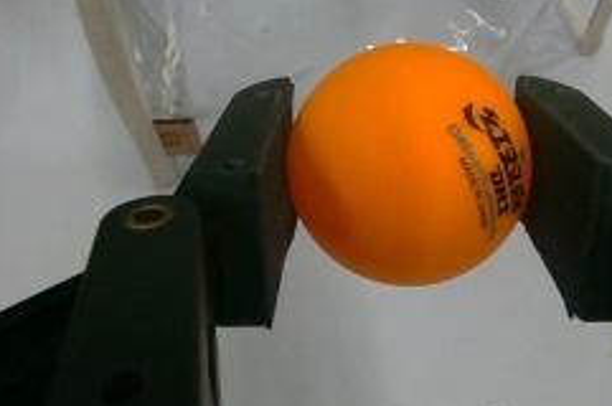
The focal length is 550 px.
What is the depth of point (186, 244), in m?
0.067
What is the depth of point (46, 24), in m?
0.320
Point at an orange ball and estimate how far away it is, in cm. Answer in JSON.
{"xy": [407, 153], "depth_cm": 8.5}
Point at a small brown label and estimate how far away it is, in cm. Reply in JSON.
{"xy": [176, 130], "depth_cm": 24.3}
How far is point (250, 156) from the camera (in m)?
0.080
